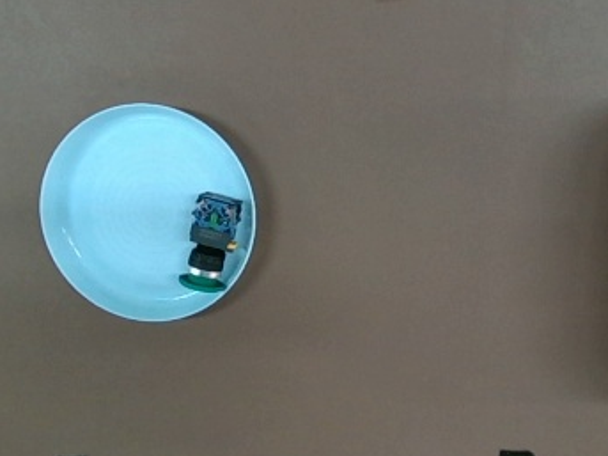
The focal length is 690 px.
Q1. Please check if the light blue plate's width goes beyond 300 mm. Write 1 for yes and 0 for no.
A1. 0

